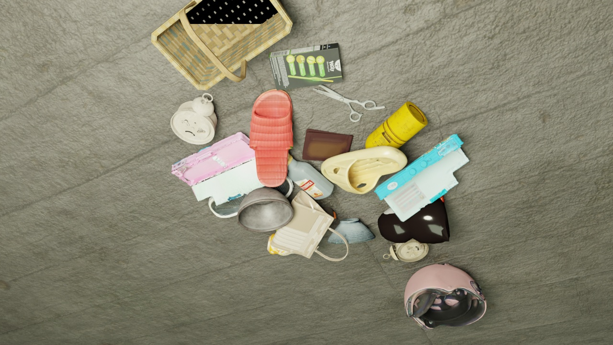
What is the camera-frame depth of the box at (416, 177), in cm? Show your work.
Edge pixels: (380, 199), (463, 141)
Physical span parallel to the image plane ~ 24.4 cm
Span in the image = sqrt((463 - 380)**2 + (199 - 141)**2) = 101 px
Focal length ~ 440 px
Depth = focal length * physical span / span in the image = 440 * 24.4 / 101 = 106.3 cm
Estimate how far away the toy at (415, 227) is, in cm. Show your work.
Edge pixels: (380, 232), (447, 217)
Physical span parallel to the image plane ~ 18.5 cm
Span in the image = sqrt((447 - 380)**2 + (232 - 217)**2) = 69 px
Depth = focal length * physical span / span in the image = 440 * 18.5 / 69 = 118.0 cm
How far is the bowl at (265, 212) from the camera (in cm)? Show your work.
Edge pixels: (237, 211), (293, 211)
Physical span parallel to the image plane ~ 14.4 cm
Span in the image = 293 - 237 = 56 px
Depth = focal length * physical span / span in the image = 440 * 14.4 / 56 = 113.1 cm
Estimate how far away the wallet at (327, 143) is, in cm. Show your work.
Edge pixels: (303, 143), (349, 150)
Physical span parallel to the image plane ~ 11.6 cm
Span in the image = sqrt((349 - 303)**2 + (150 - 143)**2) = 47 px
Depth = focal length * physical span / span in the image = 440 * 11.6 / 47 = 108.6 cm
